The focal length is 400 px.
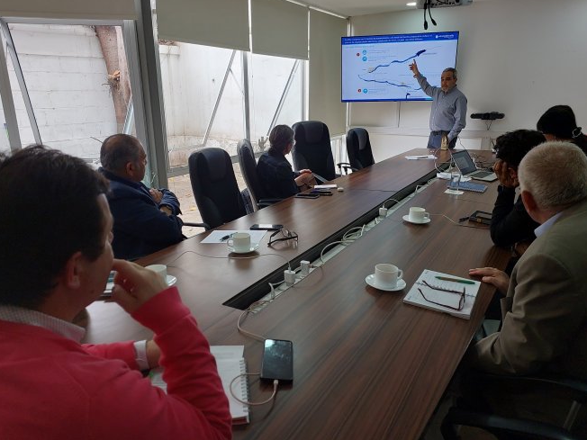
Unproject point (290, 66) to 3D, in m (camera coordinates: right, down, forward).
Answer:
(-0.05, -2.37, 6.18)

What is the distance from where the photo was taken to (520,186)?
141 centimetres

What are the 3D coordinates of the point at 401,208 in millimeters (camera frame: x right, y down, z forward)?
(712, -77, 2633)

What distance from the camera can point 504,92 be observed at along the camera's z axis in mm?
5893

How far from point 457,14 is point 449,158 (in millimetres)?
2937

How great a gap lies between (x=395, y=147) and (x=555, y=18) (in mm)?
2776

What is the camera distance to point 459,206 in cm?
264

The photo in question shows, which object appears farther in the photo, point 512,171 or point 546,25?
point 546,25

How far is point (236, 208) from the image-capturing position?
294 cm

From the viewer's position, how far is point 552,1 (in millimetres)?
5360

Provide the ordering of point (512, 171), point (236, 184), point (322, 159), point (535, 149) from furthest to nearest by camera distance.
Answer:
point (322, 159)
point (236, 184)
point (512, 171)
point (535, 149)

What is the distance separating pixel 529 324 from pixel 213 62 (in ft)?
15.5

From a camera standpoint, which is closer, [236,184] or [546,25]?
[236,184]

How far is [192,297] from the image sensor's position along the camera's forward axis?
1477 mm

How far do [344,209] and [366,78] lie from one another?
15.0 ft

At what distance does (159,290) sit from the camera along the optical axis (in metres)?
0.76

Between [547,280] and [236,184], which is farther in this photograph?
[236,184]

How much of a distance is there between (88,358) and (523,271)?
1.16m

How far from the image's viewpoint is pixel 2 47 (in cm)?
300

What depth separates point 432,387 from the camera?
1009 millimetres

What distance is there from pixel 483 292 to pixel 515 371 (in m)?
0.36

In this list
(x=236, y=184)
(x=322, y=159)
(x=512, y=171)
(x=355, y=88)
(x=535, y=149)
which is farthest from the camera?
(x=355, y=88)

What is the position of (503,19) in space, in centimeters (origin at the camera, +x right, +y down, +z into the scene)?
(298, -285, 569)
